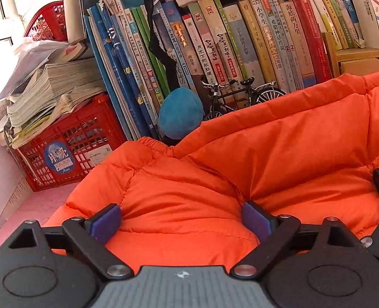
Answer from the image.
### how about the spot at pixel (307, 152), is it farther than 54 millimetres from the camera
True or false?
true

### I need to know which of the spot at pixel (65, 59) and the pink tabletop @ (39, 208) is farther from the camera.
Comparing the pink tabletop @ (39, 208) and the spot at pixel (65, 59), the more distant object is the pink tabletop @ (39, 208).

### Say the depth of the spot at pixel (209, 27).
The distance from the camera to the spot at pixel (209, 27) is 30.4 centimetres.

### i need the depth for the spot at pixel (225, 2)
Along the camera's viewing axis, the spot at pixel (225, 2) is 29.2 centimetres out.

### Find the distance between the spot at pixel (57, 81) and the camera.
In camera coordinates, the spot at pixel (57, 81) has a depth of 28.2 centimetres.

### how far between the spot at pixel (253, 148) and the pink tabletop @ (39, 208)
Measured in 3D, the distance from the spot at pixel (253, 148) to the pink tabletop @ (39, 208) is 44.5 centimetres.

